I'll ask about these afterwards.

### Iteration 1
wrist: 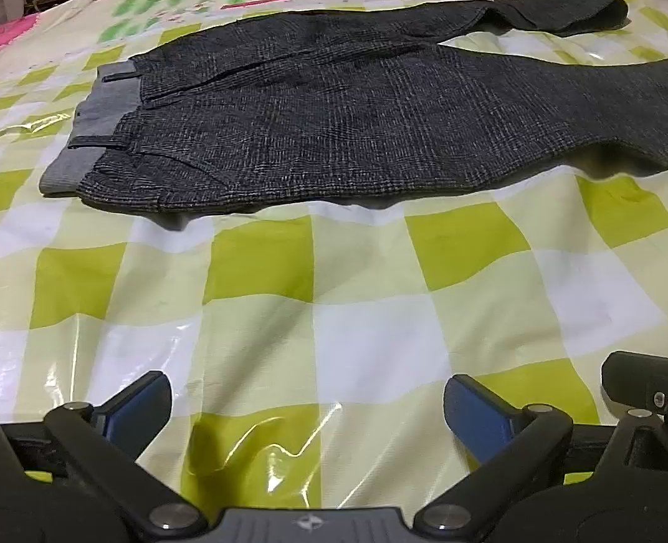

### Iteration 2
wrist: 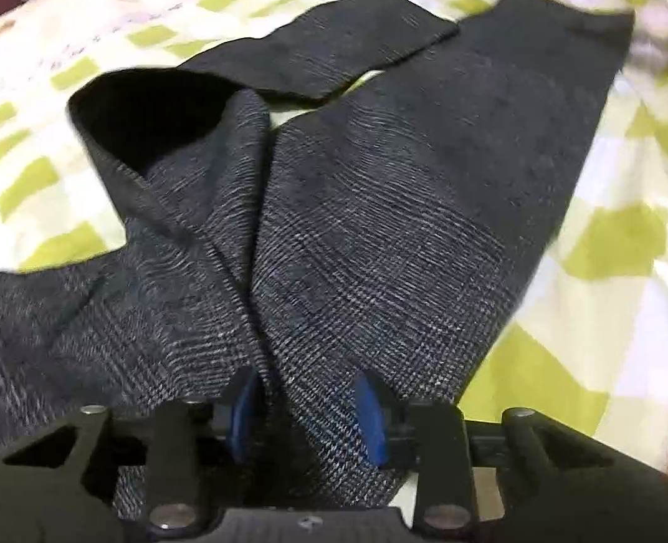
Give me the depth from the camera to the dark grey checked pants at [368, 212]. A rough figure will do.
Around 224 mm.

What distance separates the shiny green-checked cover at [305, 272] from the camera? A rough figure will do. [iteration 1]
Around 222 mm.

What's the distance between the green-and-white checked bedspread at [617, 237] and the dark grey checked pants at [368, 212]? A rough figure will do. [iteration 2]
Around 131 mm.

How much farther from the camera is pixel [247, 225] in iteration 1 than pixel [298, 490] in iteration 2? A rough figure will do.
107 mm.

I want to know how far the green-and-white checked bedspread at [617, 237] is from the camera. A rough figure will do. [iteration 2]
Around 207 mm.

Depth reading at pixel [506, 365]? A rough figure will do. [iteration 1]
Around 178 mm.

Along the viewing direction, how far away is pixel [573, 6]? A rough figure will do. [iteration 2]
Around 418 mm.

